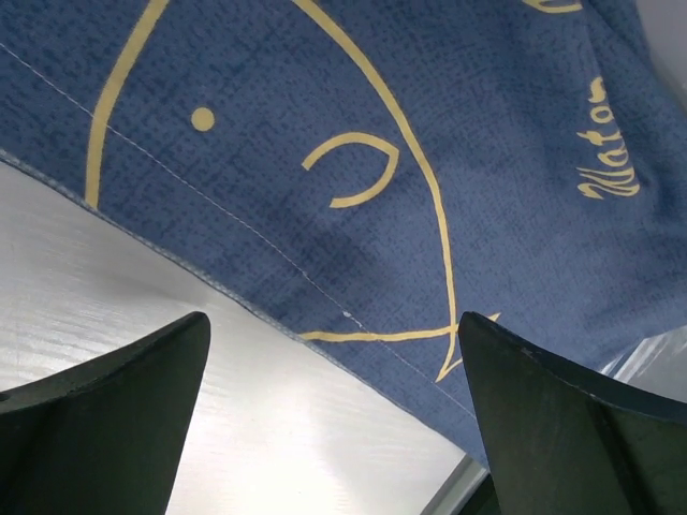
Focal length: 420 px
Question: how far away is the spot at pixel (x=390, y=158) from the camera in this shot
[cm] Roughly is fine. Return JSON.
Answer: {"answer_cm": 16}

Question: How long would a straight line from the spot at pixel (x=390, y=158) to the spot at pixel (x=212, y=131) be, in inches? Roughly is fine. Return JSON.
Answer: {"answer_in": 3}

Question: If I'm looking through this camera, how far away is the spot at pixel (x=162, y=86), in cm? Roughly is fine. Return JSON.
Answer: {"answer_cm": 12}

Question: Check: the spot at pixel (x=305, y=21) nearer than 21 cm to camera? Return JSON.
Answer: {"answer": true}

